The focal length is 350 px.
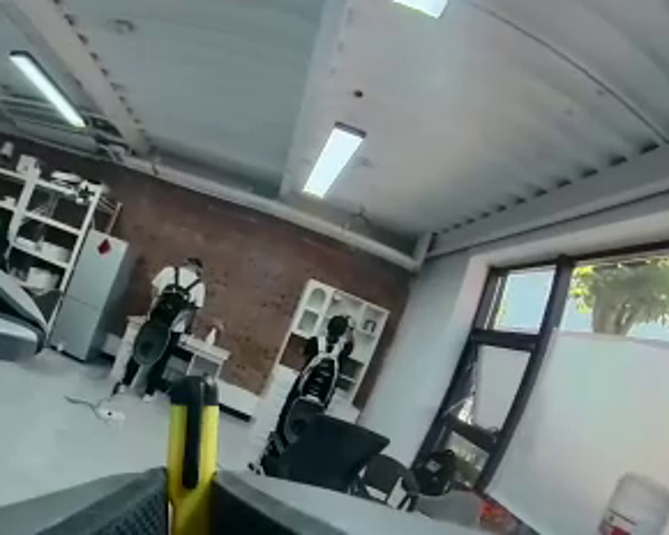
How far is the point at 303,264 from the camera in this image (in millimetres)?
4799

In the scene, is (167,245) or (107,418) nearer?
(107,418)

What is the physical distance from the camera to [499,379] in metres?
3.310

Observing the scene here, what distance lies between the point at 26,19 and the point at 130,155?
7.686 feet

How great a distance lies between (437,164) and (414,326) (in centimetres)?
208.4

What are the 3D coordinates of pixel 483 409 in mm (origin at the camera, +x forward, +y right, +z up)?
(3316, 1464, -1270)

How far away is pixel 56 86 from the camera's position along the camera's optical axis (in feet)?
7.706

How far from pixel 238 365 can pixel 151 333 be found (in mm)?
1442

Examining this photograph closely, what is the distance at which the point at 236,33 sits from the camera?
6.977ft

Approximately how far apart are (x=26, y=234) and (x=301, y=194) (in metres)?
3.823

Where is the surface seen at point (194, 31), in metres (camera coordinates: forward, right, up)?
(2.133, -0.842, 1.723)

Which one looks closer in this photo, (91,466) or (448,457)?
(91,466)

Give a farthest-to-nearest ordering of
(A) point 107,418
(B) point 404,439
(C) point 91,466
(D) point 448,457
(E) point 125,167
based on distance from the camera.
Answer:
1. (E) point 125,167
2. (B) point 404,439
3. (D) point 448,457
4. (A) point 107,418
5. (C) point 91,466

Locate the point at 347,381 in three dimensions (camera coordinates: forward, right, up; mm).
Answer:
(4549, 212, -1455)

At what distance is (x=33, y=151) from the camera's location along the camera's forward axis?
386.2 centimetres

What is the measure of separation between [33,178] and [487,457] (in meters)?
5.924

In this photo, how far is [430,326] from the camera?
420.5 centimetres

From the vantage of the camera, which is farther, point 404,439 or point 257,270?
point 257,270

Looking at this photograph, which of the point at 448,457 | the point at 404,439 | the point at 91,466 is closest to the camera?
the point at 91,466

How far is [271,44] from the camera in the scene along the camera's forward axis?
2.207m

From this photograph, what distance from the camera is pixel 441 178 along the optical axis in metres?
3.375

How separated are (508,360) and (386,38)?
2804 millimetres

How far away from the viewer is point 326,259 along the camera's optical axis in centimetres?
488.1
